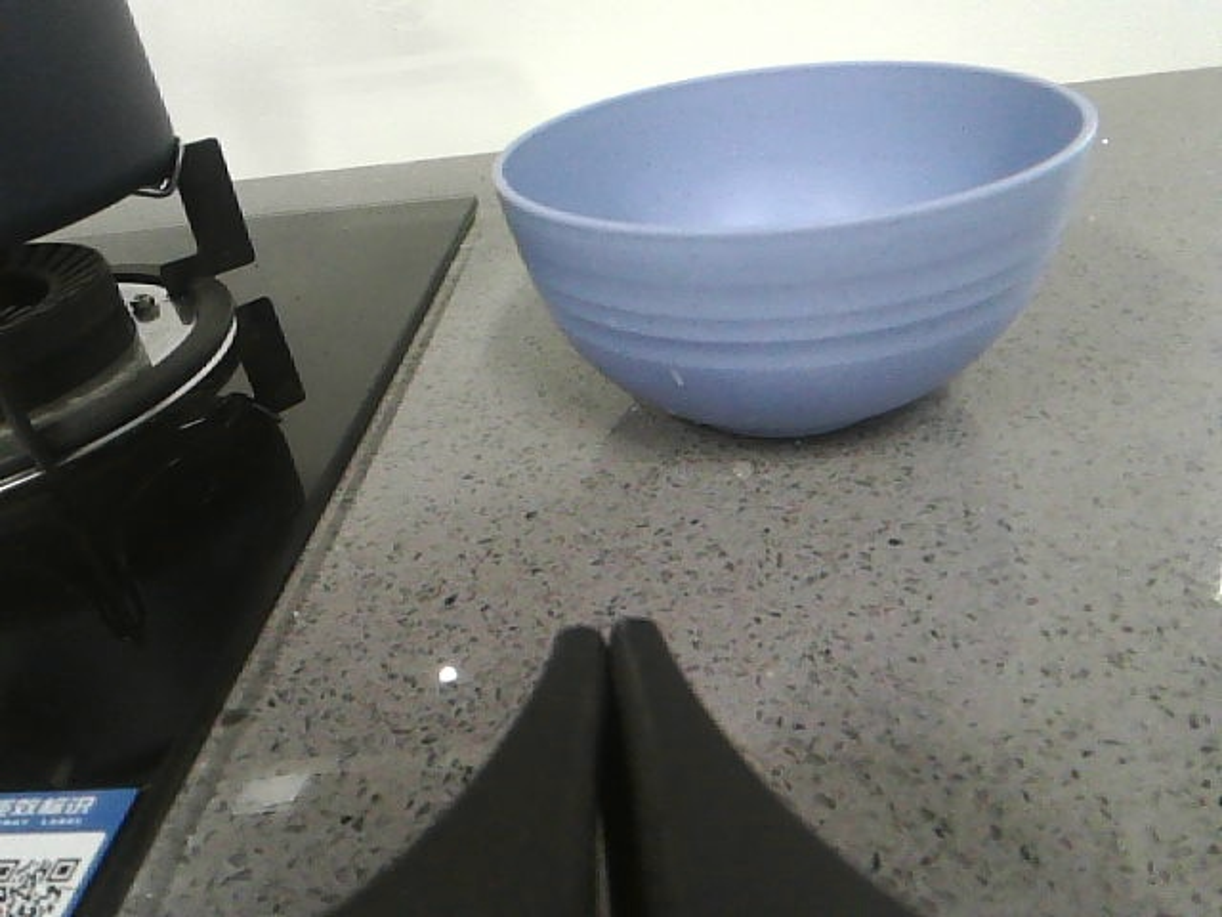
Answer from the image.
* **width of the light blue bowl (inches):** 4.8
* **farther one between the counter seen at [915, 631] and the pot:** pot
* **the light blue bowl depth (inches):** 7.2
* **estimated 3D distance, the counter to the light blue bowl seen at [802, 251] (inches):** 3.1
